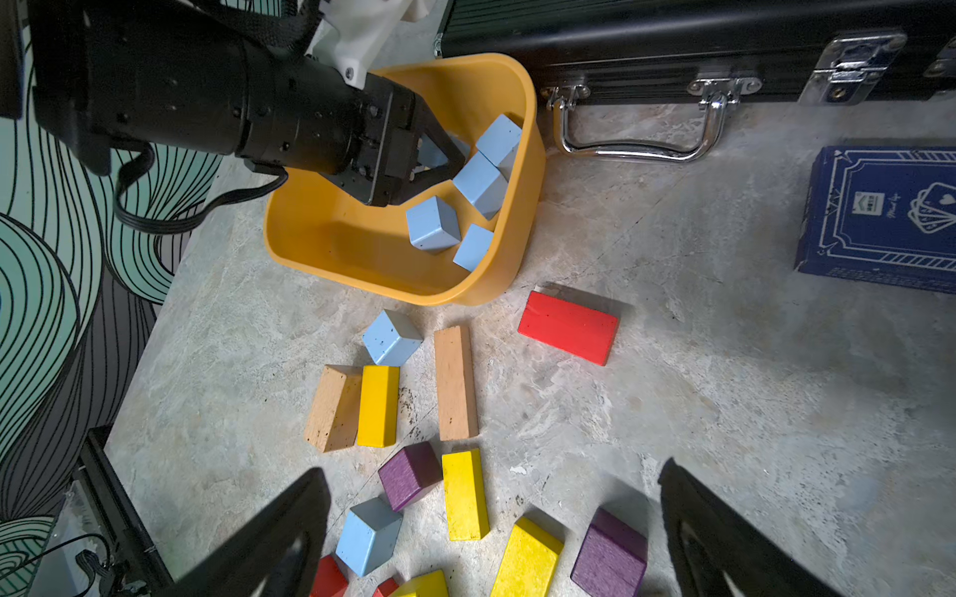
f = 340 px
If you convert top-origin pixel y to y-up coordinates using y' = height - y, which has the larger y', the flat red wooden block at (566, 327) or the small matte sky-blue building blocks at (481, 184)?
Answer: the small matte sky-blue building blocks
Which side of the gripper, left or right, faces toward the flat red wooden block at (566, 327) in the camera image?
Answer: right
In which direction, rightward or leftward from the camera, would a sideways sweep of the flat red wooden block at (566, 327) bring it into contact with the blue cube at (391, 338)?
Answer: leftward
Is the black ribbed case at (672, 30) neither left of the centre nor in the exact middle of the photo?
Answer: yes
Once the picture is rotated 180 degrees, which would have the smaller top-origin y pixel value, the small matte sky-blue building blocks at (481, 184) or the blue cube at (391, 338)?
Answer: the blue cube
